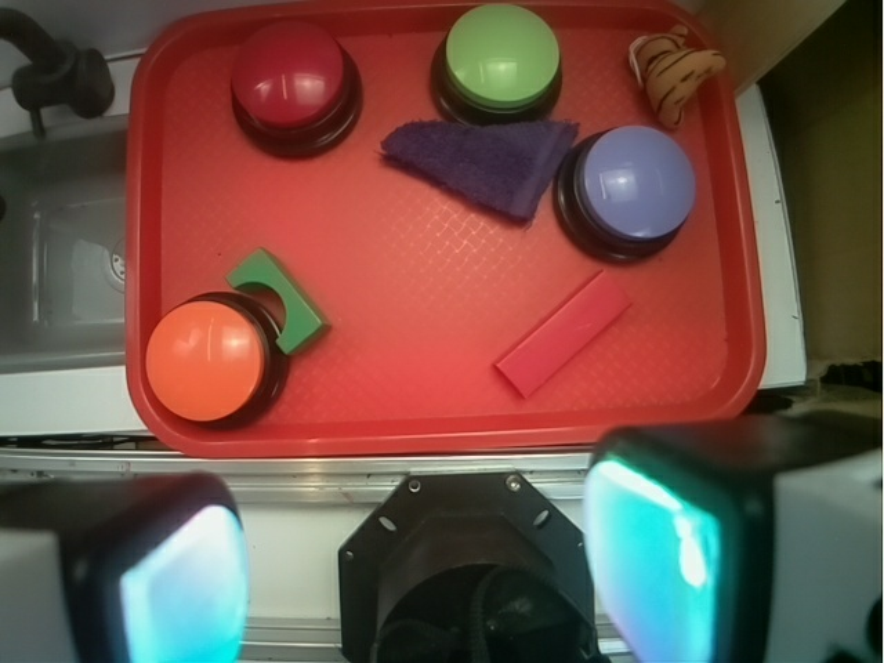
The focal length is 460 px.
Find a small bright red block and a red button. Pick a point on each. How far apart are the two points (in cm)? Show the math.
Small bright red block: pixel (562, 333), depth ≈ 29.4 cm
Red button: pixel (289, 80), depth ≈ 27.7 cm
Offset across the image ≈ 23.5 cm
Depth offset = 29.4 − 27.7 = 1.7 cm
Total distance = √(offset across the image² + depth offset²) = √(23.5² + 1.7²) = 23.6 cm
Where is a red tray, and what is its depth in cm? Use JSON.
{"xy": [415, 415], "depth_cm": 29.8}
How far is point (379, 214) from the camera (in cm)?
30.7
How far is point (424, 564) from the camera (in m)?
0.215
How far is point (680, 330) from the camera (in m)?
0.304
